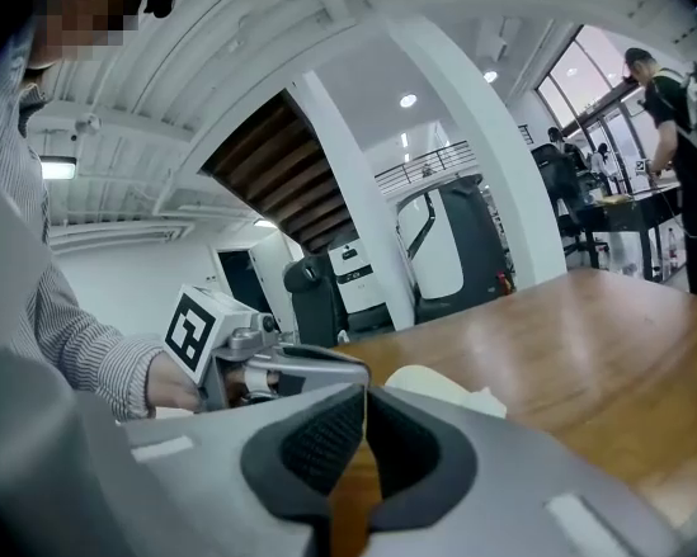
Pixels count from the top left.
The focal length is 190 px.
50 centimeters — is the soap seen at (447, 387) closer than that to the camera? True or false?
true
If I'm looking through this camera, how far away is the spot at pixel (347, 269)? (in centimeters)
209.1
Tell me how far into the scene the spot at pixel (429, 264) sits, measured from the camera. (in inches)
55.4
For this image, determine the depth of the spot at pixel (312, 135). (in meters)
1.856
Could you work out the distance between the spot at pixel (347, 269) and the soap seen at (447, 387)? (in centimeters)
190.6
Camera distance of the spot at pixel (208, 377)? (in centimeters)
12.4
